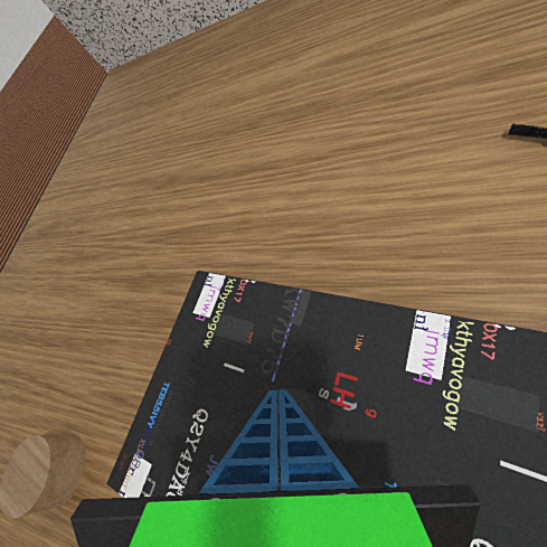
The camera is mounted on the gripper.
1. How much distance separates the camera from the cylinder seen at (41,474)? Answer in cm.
About 23.2 centimetres
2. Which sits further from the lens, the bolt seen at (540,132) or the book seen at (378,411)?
The bolt
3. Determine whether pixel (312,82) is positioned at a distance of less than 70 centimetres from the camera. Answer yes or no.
Yes
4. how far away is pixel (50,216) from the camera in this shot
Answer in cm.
About 47.0 centimetres
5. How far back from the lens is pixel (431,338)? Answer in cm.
About 15.9 centimetres
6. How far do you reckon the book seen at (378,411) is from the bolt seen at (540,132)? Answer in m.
About 0.218 metres
